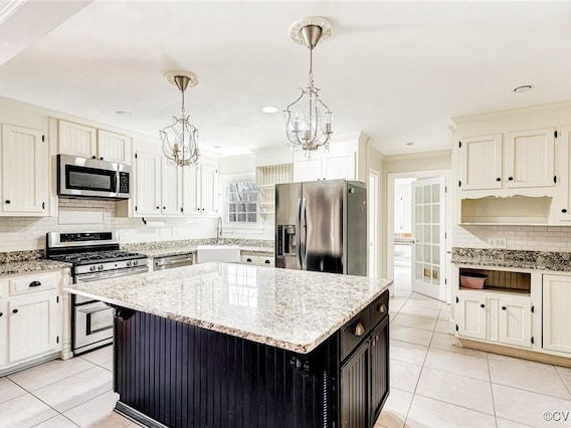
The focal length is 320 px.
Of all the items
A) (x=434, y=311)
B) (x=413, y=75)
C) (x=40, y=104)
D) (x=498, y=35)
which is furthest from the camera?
(x=434, y=311)

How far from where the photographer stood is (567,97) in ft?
9.73

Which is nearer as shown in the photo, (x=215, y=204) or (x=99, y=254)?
(x=99, y=254)

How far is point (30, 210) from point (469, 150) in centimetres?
454

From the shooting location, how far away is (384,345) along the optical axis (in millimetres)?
2178

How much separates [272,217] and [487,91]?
3226 millimetres

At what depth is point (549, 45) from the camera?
6.75 feet

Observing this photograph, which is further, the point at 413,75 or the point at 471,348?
the point at 471,348

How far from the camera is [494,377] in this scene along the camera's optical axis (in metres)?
2.79

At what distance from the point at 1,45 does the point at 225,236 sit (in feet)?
13.7

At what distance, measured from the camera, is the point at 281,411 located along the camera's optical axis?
1.51 meters

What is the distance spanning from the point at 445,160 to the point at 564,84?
97.9 inches

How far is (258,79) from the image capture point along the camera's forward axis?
257 cm

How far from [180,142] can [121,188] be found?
5.52ft

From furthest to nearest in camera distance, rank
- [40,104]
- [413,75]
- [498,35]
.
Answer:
[40,104], [413,75], [498,35]

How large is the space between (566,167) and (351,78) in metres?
2.32

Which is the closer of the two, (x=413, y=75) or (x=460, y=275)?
(x=413, y=75)

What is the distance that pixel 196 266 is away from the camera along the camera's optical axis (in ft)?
9.02

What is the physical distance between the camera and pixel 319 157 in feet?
14.4

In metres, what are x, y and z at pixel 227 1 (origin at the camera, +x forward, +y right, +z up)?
(1.62, -0.29, 1.07)

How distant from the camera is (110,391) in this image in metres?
2.53

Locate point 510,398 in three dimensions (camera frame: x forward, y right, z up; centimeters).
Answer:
(246, 170, -140)

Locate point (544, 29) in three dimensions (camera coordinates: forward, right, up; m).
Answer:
(1.88, 1.50, 1.07)
